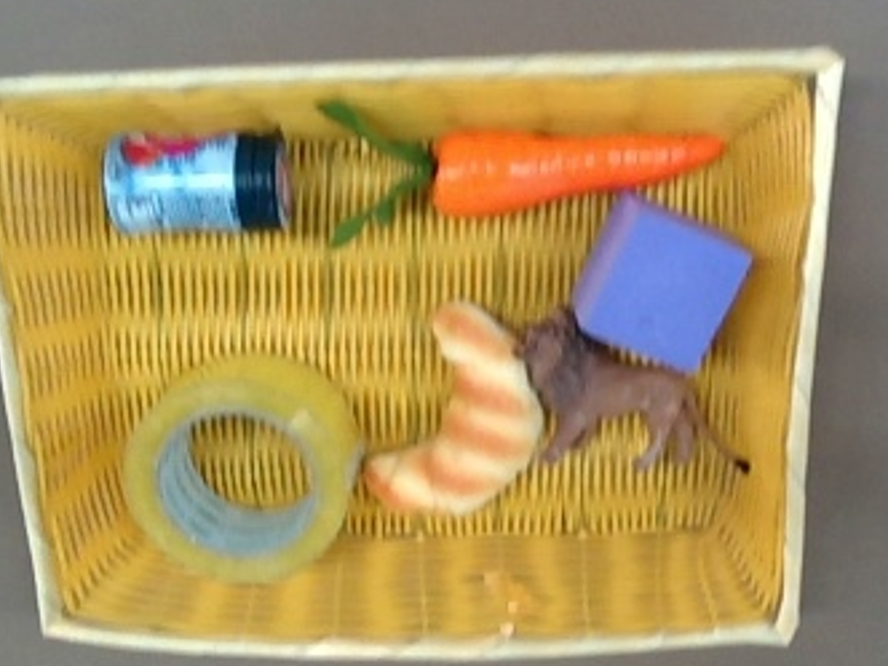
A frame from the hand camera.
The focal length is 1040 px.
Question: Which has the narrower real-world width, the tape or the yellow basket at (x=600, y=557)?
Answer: the tape

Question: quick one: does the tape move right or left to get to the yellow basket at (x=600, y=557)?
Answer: right

